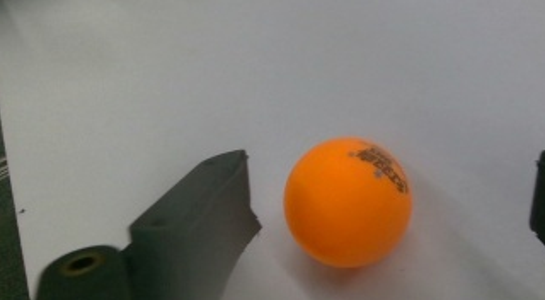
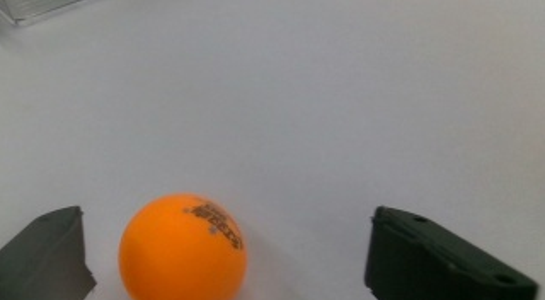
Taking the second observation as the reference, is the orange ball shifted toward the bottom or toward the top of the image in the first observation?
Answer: Toward the top
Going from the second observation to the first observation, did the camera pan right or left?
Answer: Left
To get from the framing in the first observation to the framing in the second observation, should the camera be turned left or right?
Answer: Right
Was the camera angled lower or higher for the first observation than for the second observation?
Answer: Lower
